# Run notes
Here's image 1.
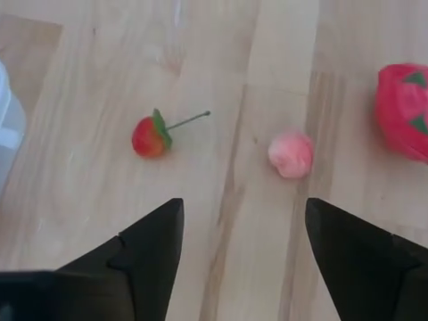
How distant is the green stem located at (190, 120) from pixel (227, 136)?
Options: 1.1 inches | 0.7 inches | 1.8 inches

1.1 inches

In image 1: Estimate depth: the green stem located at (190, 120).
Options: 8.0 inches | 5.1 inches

8.0 inches

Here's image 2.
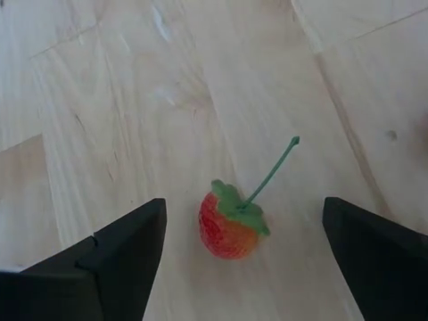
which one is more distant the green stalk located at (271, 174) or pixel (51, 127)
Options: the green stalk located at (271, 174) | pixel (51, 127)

pixel (51, 127)

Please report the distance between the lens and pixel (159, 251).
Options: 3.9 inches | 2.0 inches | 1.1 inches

3.9 inches

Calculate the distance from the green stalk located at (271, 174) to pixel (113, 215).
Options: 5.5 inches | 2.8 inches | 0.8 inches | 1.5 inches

2.8 inches

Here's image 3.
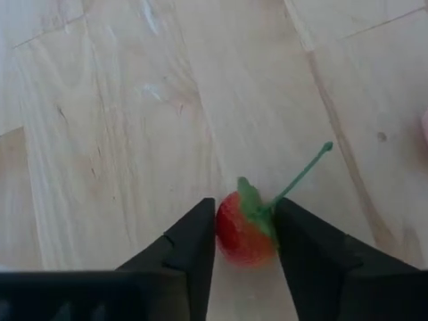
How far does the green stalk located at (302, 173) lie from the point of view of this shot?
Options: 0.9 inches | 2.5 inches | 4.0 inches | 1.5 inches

4.0 inches

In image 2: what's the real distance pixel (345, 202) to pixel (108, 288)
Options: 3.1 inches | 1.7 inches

3.1 inches

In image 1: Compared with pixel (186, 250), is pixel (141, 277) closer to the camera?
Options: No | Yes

Yes

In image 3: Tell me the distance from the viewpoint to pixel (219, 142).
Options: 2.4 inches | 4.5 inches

4.5 inches

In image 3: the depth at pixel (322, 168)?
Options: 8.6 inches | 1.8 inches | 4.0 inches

4.0 inches

